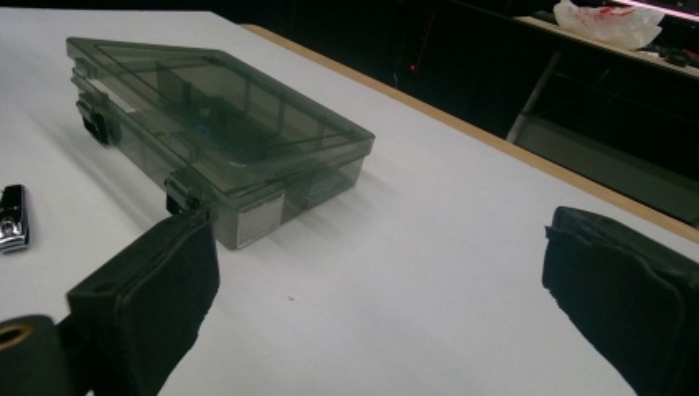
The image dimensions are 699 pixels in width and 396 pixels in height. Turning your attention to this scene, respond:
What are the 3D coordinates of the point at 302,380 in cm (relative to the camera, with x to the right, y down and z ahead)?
(-2.1, 8.4, 16.4)

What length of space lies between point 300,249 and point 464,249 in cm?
12.2

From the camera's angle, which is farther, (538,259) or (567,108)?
(567,108)

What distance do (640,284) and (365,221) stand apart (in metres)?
0.207

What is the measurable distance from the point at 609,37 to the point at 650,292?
1.309 metres

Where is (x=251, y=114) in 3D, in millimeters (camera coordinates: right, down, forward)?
(-96, -82, 354)

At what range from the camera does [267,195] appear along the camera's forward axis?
0.208 metres

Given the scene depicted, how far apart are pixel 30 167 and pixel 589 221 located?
0.306m

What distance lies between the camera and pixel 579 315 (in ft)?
0.249

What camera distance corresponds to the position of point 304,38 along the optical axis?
5.046 ft

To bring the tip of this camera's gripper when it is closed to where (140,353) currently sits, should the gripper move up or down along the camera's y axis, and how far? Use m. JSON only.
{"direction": "down", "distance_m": 0.019}

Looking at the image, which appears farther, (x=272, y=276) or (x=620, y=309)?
(x=272, y=276)

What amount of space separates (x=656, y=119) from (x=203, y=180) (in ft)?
6.046

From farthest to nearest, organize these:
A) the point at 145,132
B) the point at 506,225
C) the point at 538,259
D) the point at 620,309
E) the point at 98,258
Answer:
the point at 506,225 > the point at 538,259 > the point at 145,132 > the point at 98,258 > the point at 620,309

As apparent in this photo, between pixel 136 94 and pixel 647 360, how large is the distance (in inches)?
10.14

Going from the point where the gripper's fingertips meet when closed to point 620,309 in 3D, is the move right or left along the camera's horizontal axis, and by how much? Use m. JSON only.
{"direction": "right", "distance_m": 0.042}

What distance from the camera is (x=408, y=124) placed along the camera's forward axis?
43.4 cm

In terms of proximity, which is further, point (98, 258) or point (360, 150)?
point (360, 150)

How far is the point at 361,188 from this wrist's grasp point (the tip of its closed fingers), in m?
0.190

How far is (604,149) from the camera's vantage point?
1436mm

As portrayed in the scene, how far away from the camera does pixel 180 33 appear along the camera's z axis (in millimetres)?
512

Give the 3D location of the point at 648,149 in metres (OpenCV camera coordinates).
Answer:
(1.249, -0.203, 1.482)

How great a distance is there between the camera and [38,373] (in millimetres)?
47

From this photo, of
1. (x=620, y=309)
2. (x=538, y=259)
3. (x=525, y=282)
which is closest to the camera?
(x=620, y=309)

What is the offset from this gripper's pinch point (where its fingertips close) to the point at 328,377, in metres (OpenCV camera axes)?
(-0.018, 0.077, 0.055)

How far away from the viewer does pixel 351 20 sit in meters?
1.493

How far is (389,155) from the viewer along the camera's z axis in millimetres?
359
